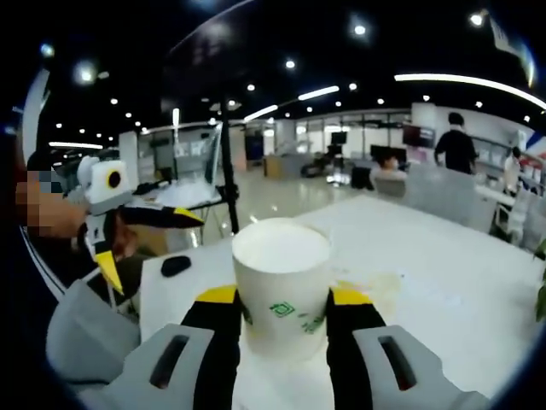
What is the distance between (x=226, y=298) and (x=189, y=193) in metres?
0.664

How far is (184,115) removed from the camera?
15.116 feet

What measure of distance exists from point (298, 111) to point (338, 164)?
2177mm

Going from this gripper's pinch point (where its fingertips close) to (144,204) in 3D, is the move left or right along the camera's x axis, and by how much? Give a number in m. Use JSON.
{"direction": "left", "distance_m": 0.219}

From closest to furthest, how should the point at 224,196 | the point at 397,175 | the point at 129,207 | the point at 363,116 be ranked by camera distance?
the point at 129,207 < the point at 224,196 < the point at 397,175 < the point at 363,116

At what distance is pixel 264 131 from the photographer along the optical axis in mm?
5247

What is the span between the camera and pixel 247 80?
3.415 meters

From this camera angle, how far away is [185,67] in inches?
18.58

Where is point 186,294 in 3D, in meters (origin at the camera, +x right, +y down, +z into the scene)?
(-0.228, 0.205, 0.351)

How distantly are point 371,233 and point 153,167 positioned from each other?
590.9cm

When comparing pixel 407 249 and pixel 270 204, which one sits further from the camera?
pixel 270 204

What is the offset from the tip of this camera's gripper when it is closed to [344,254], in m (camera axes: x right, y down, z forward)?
(0.171, 0.081, 0.373)

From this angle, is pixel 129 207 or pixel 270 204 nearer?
pixel 129 207

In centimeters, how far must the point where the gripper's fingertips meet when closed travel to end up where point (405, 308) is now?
32.9

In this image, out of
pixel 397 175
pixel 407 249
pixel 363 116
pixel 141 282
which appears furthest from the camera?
pixel 363 116

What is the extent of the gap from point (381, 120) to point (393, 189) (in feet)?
13.539

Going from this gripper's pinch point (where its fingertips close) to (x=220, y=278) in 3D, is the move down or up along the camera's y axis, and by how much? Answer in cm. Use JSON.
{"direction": "down", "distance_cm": 12.4}

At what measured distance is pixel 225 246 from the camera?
22.49 inches

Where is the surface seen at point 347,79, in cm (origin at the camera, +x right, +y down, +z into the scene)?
(153.0, -299.8, 327.3)

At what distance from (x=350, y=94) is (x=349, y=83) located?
1.214 m

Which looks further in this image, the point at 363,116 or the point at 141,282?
the point at 363,116

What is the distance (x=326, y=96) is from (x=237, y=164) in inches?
140.46

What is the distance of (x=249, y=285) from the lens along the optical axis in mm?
80

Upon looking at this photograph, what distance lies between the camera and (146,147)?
14.033ft

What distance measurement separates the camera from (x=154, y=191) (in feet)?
5.004

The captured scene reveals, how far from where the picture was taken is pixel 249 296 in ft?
0.271

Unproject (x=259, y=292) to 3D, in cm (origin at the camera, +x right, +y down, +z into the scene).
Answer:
(-1.1, 4.0, 7.8)
